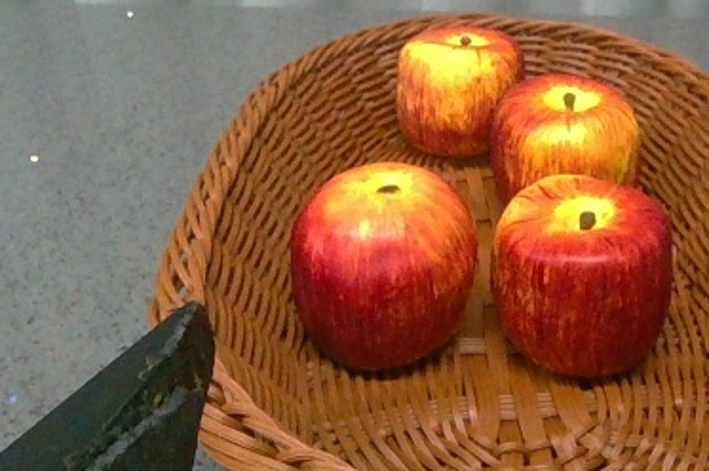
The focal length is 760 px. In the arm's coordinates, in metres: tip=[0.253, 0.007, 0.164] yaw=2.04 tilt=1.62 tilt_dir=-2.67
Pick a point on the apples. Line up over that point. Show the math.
Apples: at (582, 268)
Going straight down, the gripper lands: below the picture
Offset right in the picture ≈ 0.036 m
Offset up in the picture ≈ 0.123 m
Picture right, in the arm's axes = (cos(yaw), sin(yaw)) = (cos(2.04), sin(2.04)) = (-0.452, 0.892)
Picture up, in the arm's axes = (-sin(yaw), cos(yaw)) = (-0.892, -0.452)
Move = offset right × picture right + offset up × picture up = 0.036 × (-0.452, 0.892) + 0.123 × (-0.892, -0.452) = (-0.126, -0.023) m
New position = tip + move = (0.253, 0.007) + (-0.126, -0.023) = (0.127, -0.016) m
Distance to move = √((-0.126)² + (-0.023)²) = 0.128 m
Already lined up (within 0.02 m)? 0.128 ≥ 0.02, so no
